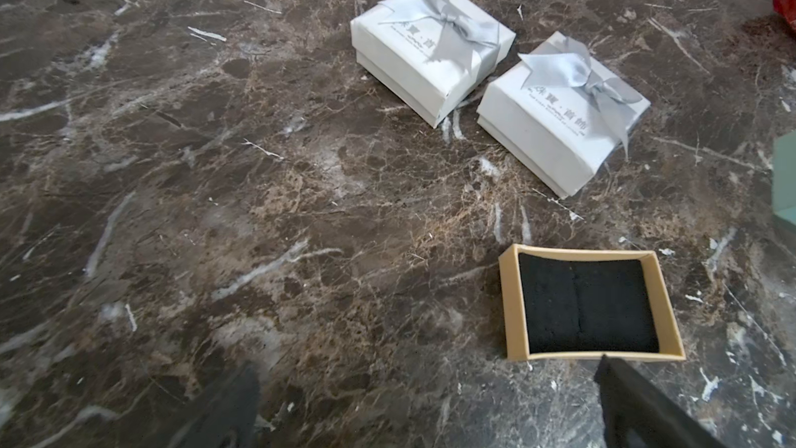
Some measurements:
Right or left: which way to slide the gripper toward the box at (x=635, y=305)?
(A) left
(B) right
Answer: (B) right
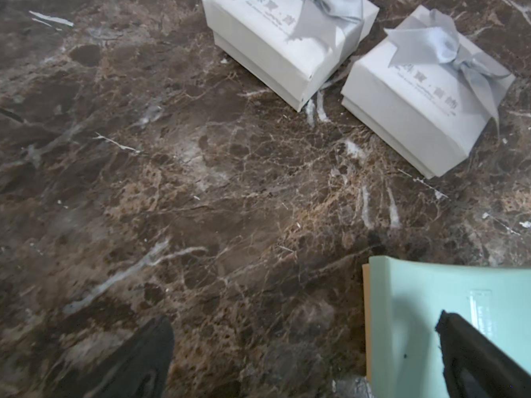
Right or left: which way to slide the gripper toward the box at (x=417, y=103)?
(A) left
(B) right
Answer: (B) right
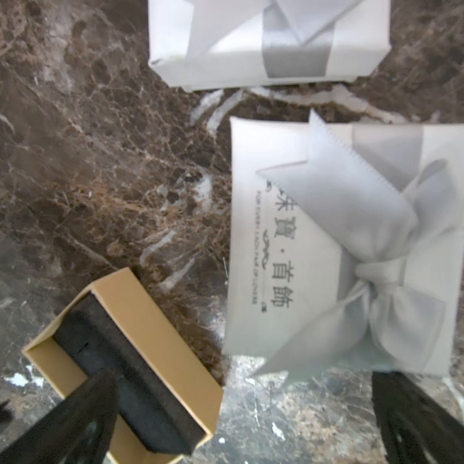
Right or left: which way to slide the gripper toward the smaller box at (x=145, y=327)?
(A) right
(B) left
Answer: (B) left
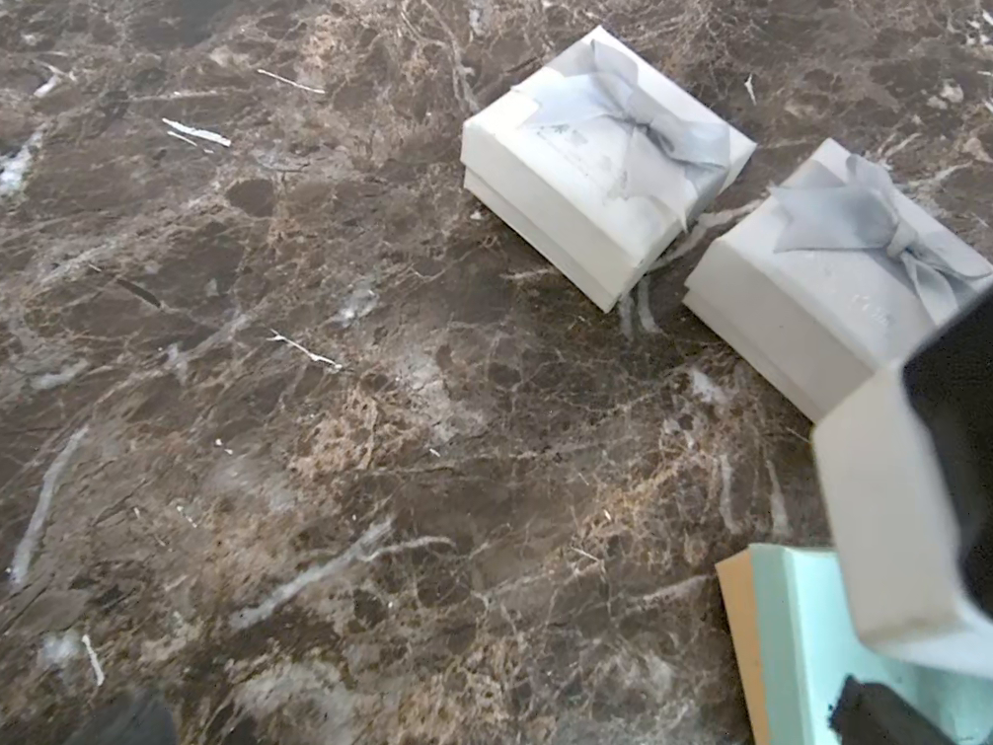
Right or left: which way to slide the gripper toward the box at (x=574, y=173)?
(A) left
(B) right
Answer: (B) right
